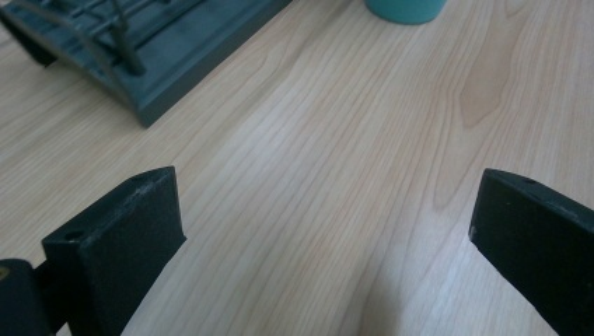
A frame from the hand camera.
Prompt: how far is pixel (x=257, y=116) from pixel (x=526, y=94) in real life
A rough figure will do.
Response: They're about 0.17 m apart.

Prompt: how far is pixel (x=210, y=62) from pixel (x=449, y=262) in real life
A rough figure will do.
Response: They're about 0.17 m apart.

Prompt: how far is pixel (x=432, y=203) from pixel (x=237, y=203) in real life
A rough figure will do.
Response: They're about 0.09 m apart.

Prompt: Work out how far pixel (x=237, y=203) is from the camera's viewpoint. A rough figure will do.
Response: 0.15 m or so.

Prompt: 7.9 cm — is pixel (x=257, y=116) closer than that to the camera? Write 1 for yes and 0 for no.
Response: 0

